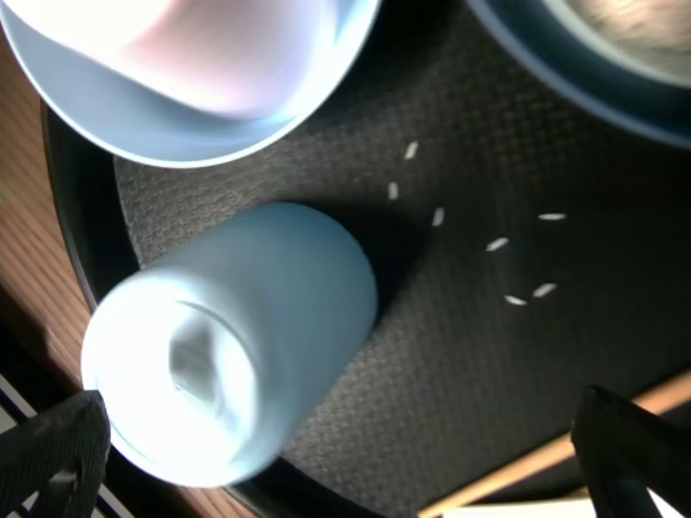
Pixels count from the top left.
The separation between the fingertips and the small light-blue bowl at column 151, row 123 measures 5 in.
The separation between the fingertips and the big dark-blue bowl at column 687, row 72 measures 6 in.
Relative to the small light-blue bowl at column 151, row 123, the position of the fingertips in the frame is lower.
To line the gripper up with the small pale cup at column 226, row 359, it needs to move 1 in left.
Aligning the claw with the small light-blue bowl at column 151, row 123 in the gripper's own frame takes 2 in left and 2 in up.
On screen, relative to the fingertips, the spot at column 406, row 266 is higher.
